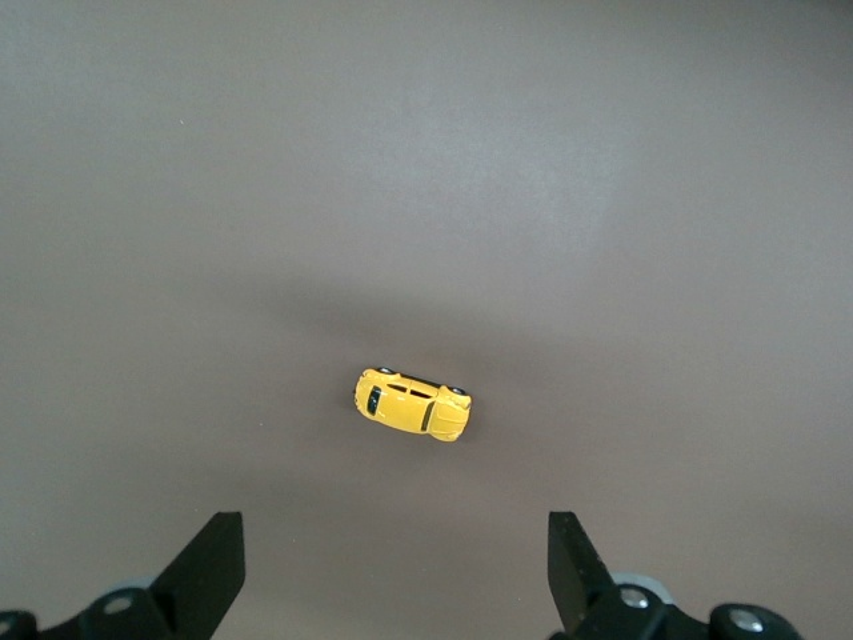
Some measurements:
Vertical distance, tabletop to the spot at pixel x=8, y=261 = 0.0 centimeters.
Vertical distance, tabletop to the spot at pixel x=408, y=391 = 2.6 centimeters.
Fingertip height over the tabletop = 31.6 centimeters.
